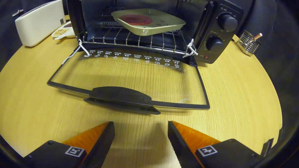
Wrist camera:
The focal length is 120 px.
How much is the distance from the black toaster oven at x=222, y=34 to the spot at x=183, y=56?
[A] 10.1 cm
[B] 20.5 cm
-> [A]
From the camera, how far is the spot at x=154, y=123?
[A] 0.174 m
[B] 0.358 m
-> [A]
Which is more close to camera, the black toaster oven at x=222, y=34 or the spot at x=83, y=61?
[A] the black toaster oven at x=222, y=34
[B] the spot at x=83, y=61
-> [A]
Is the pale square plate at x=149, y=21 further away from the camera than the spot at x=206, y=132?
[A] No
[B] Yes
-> [B]
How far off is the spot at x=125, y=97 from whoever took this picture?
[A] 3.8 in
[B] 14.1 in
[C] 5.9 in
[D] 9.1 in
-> [C]
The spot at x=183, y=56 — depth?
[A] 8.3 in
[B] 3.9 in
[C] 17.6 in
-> [A]
